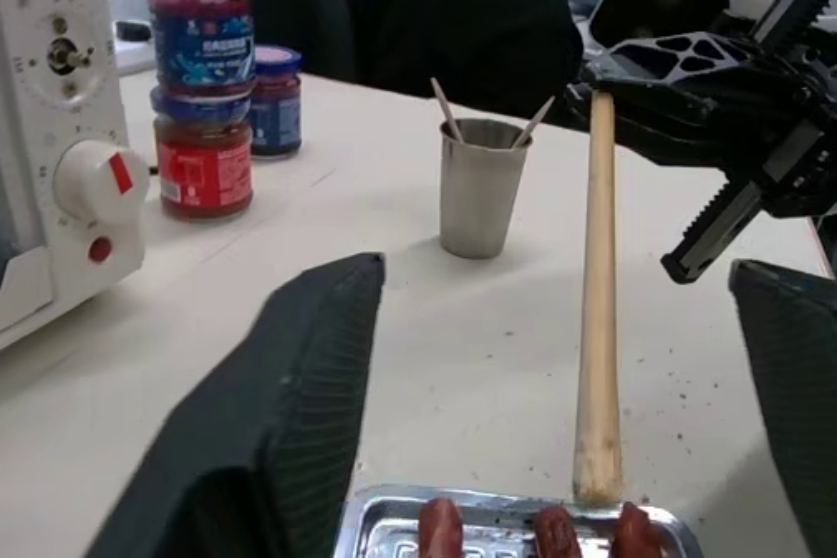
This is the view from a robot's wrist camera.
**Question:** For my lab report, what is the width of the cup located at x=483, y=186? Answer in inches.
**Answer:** Around 2.0 in across.

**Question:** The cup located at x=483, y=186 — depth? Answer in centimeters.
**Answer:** Depth: 43.6 cm.

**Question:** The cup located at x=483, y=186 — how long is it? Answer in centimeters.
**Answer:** 9.8 cm or so.

